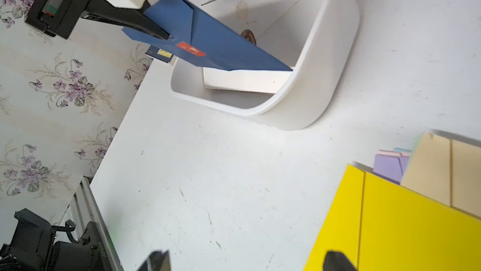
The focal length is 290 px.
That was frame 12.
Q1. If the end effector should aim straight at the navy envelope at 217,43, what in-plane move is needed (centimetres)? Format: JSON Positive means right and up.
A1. {"right_cm": -2.3, "up_cm": 1.3}

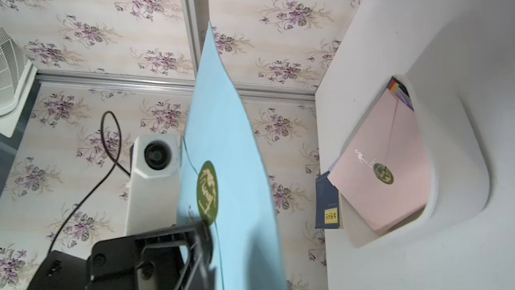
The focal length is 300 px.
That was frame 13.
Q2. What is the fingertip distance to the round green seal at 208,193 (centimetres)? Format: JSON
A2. {"estimate_cm": 6.1}

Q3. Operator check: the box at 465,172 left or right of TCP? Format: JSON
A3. {"estimate": "right"}

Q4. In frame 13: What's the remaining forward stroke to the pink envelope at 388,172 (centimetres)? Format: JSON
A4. {"estimate_cm": 23.8}

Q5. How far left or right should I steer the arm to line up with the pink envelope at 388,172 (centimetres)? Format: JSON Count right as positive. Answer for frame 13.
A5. {"right_cm": 19.1}

